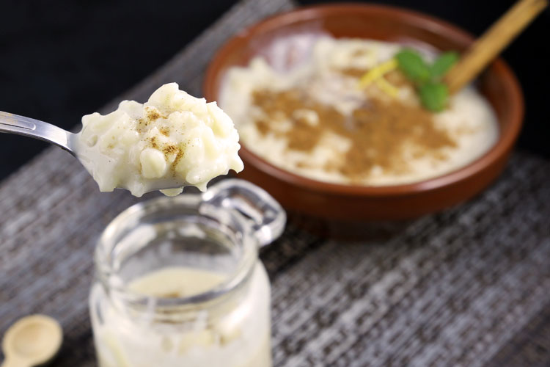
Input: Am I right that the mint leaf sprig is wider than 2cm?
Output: yes
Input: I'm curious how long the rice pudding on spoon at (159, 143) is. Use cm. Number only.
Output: 5.2
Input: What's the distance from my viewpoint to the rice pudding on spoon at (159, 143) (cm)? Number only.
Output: 35.0
